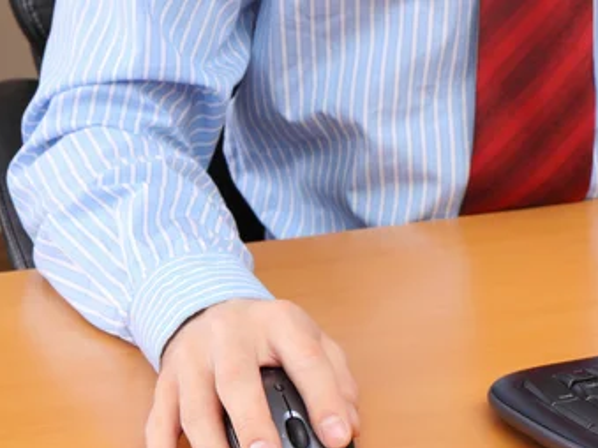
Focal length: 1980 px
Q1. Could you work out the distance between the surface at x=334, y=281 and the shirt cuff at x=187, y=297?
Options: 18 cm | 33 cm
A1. 18 cm

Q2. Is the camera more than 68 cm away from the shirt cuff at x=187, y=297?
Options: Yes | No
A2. Yes

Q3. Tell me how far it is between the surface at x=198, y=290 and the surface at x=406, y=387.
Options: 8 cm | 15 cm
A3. 15 cm

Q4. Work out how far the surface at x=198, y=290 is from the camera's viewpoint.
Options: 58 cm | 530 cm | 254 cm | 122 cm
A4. 122 cm

